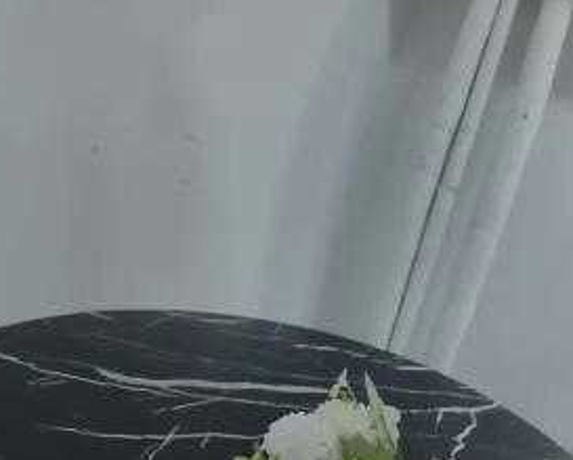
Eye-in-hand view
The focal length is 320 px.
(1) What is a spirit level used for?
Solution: Checking that a surface is level or upright
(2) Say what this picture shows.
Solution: White flowers with green leaves in front of a black, white-veined tabletop, with a pale grey background and slanted pale strips behind.
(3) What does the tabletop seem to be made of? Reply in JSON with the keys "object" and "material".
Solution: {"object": "tabletop", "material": "marble or a marble-look surface"}
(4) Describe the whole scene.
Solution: A dark, round-edged table with pale veins fills the bottom of the view, with white flowers and green leaves at its lower edge. Behind it is a plain, pale grey background with a few small marks. On the right, pale slanted strips with a thin dark line between them run up to the top.
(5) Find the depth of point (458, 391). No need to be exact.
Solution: Its depth is about 40 cm.
